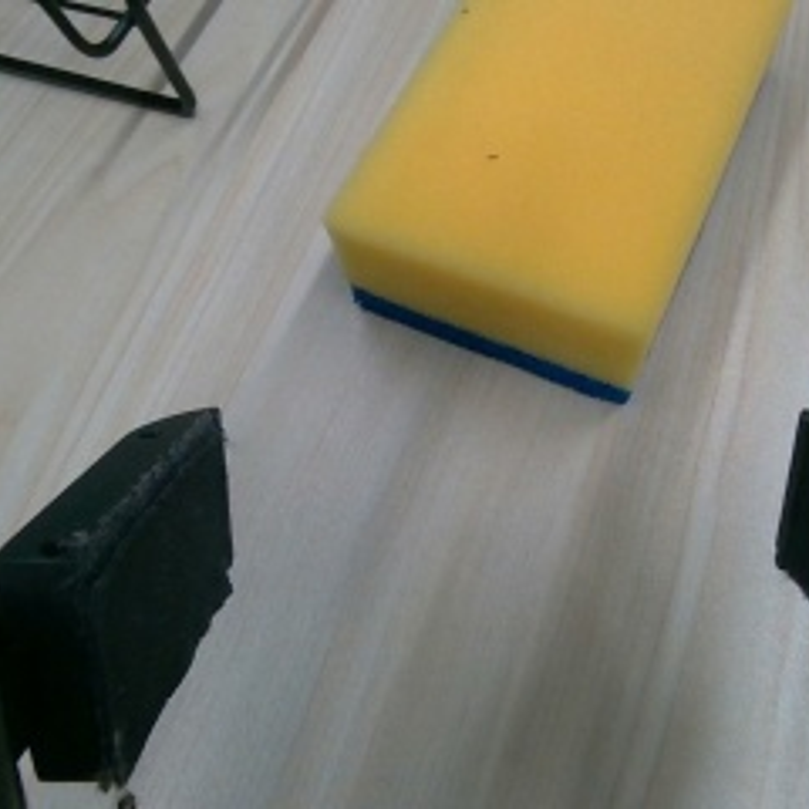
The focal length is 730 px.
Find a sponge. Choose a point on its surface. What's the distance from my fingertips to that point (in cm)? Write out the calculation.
Where the fingertips would meet: at (504, 453), depth: about 11.4 cm
Sponge: at (524, 200), depth: about 14.5 cm
Ahead = object depth - fingertip depth = 14.5 - 11.4 = 3.1 cm
Right of the fingertips: about 0.7 cm
Down from the fingertips: about -4.8 cm
Distance = sqrt(ahead^2 + right^2 + down^2) = sqrt(3.1^2 + 0.7^2 + (-4.8)^2) = 5.8 cm
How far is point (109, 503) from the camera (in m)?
0.071
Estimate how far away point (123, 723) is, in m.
0.068
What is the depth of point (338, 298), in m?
0.180
